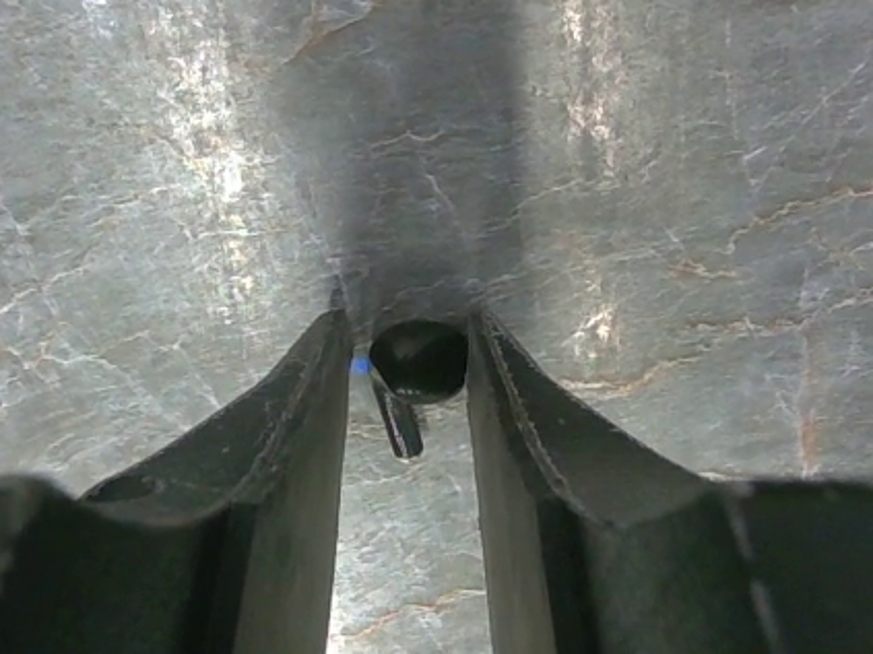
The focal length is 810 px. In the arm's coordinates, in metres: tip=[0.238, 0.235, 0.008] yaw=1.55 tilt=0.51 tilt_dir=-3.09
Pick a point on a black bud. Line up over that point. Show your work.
Black bud: pixel (422, 360)
Where the gripper would land: (407, 330)
Gap right in the image ≈ 0.003 m
Gap up in the image ≈ -0.006 m
Image right, in the arm's axes = (cos(yaw), sin(yaw)) = (cos(1.55), sin(1.55)) = (0.021, 1.000)
Image up, in the arm's axes = (-sin(yaw), cos(yaw)) = (-1.000, 0.021)
Move = gap right × image right + gap up × image up = 0.003 × (0.021, 1.000) + (-0.006) × (-1.000, 0.021) = (0.006, 0.003) m
Target = tip + move = (0.238, 0.235) + (0.006, 0.003) = (0.244, 0.238) m
Distance to move = √(0.006² + 0.003²) = 0.007 m
Lined up already (within 0.02 m)? 0.007 < 0.02, so yes
